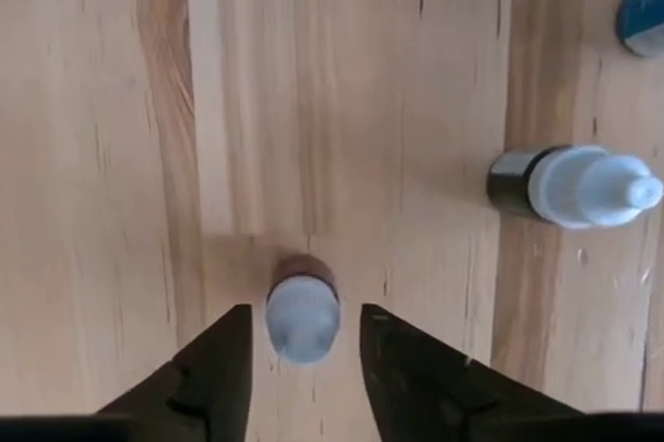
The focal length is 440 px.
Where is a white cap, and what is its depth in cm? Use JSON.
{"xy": [592, 188], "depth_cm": 8.6}
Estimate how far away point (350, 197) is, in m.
0.129
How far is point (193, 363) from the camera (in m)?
0.073
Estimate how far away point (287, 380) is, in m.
0.145
